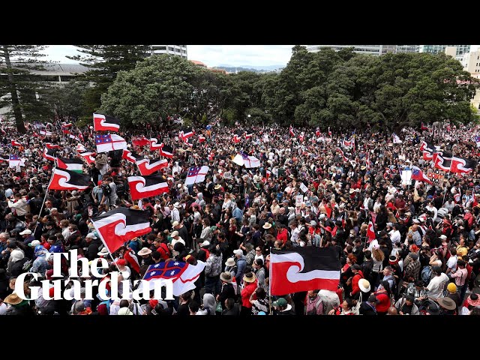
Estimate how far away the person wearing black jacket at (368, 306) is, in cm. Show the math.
Opposite edges: (372, 294), (372, 315)
Physical span ~ 29.8 cm
Apparent span = 315 - 294 = 21 px
Focal length ~ 350 px
Depth = focal length * physical span / apparent span = 350 * 29.8 / 21 = 496.7 cm
